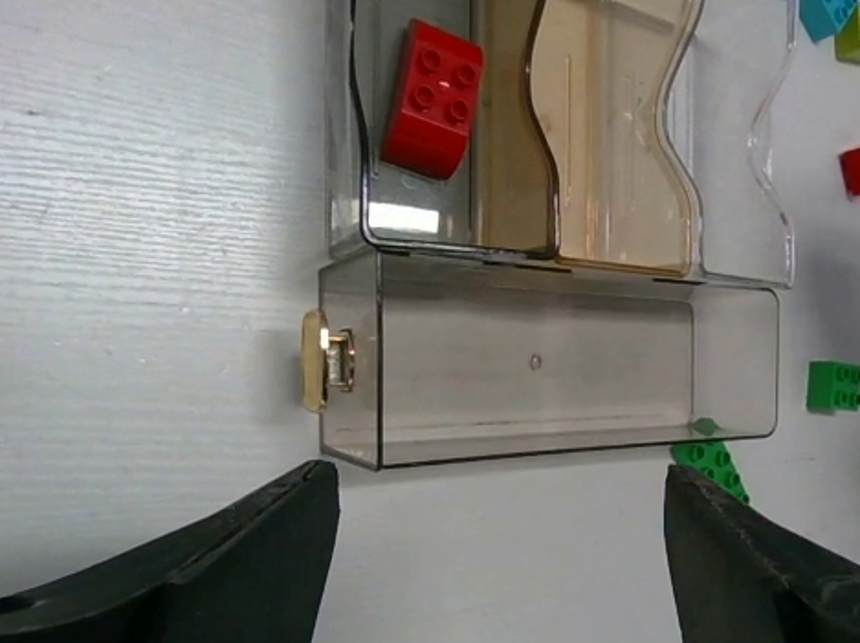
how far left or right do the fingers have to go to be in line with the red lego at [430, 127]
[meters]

0.036 meters left.

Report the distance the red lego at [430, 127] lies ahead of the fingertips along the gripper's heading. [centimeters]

19.8 centimeters.

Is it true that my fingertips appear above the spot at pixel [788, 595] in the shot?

Yes.

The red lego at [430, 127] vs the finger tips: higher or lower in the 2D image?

Higher.

